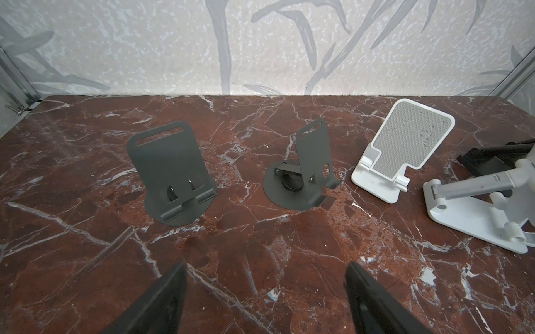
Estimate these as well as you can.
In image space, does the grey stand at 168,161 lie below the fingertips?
No.
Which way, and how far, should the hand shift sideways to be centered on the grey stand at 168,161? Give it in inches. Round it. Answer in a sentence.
Seen from the wrist camera, the grey stand at 168,161 is offset from the fingertips by 4 in to the left.
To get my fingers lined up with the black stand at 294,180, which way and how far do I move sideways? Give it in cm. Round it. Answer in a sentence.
The side-to-side move that centers the gripper on the black stand at 294,180 is 4 cm to the right.
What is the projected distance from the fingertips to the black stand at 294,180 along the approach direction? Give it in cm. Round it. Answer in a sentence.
Moving straight along its axis, the tool tip reaches the level of the black stand at 294,180 after 17 cm.
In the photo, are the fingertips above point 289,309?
Yes.
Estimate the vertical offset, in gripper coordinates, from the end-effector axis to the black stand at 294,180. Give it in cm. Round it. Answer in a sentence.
The TCP, moving up or down in the gripper frame to center on the black stand at 294,180, needs to go 5 cm down.
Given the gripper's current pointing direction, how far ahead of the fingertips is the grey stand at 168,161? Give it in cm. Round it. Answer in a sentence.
In the pointing direction, the distance still to close between the jaws and the grey stand at 168,161 is 10 cm.
